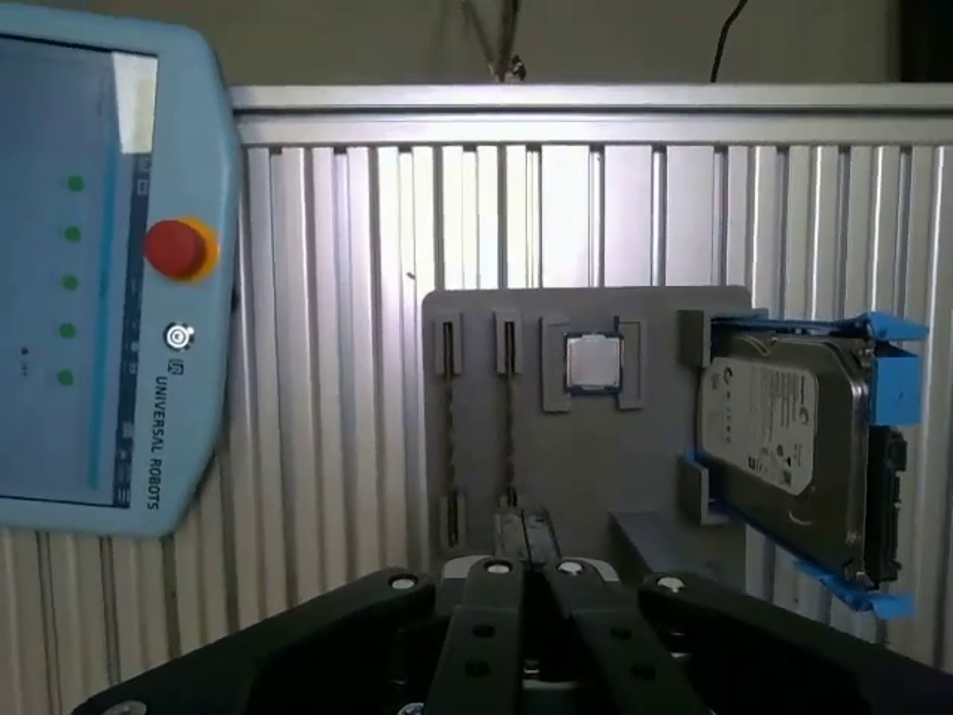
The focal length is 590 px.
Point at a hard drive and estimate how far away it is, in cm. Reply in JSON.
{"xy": [782, 449], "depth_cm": 27.8}
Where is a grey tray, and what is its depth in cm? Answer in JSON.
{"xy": [596, 464], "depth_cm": 37.4}
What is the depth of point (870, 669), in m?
0.080
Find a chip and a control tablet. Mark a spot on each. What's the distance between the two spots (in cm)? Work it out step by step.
Chip: pixel (594, 362), depth ≈ 35.7 cm
Control tablet: pixel (90, 298), depth ≈ 33.5 cm
Difference in the image plane ≈ 29.6 cm
Depth difference = 35.7 - 33.5 = 2.2 cm
Total distance = √(difference in the image plane² + depth difference²) = √(29.6² + 2.2²) = 29.7 cm
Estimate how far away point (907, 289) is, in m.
0.378
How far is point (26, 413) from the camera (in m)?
0.340
